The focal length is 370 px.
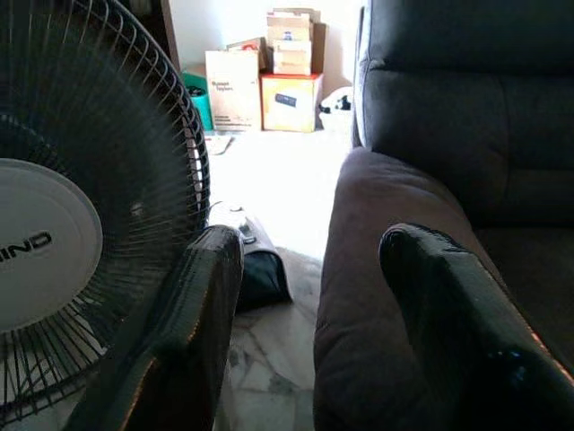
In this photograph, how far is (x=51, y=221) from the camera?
199 mm

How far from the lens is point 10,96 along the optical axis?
240mm

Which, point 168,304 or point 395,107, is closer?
point 168,304

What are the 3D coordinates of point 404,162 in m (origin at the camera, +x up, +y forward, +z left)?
(0.110, 0.785, -0.248)

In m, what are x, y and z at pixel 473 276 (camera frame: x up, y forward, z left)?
(-0.012, 0.067, -0.034)

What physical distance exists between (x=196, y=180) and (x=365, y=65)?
1.993 feet

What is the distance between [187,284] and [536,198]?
91.0 cm

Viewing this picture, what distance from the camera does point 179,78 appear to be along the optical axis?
0.30 metres

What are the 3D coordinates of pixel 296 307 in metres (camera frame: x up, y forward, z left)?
(-0.289, 1.117, -0.018)

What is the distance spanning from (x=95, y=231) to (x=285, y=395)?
80.6 cm

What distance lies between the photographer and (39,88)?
0.814 ft

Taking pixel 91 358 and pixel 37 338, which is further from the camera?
pixel 91 358

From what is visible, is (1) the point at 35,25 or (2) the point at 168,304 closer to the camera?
(2) the point at 168,304

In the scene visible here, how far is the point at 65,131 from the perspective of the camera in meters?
0.27

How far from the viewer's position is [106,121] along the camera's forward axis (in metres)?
0.28

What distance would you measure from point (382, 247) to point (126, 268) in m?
0.27

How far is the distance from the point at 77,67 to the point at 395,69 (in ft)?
2.19

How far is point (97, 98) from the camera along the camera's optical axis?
0.27 m

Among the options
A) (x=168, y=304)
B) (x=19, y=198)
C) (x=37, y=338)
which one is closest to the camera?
(x=168, y=304)

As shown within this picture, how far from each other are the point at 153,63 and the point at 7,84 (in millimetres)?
98

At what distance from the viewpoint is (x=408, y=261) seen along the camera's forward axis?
9.1cm

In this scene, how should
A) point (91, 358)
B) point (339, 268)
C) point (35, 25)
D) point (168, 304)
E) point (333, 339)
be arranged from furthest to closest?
point (339, 268) > point (333, 339) > point (91, 358) > point (35, 25) > point (168, 304)

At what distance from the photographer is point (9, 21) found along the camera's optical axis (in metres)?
0.22
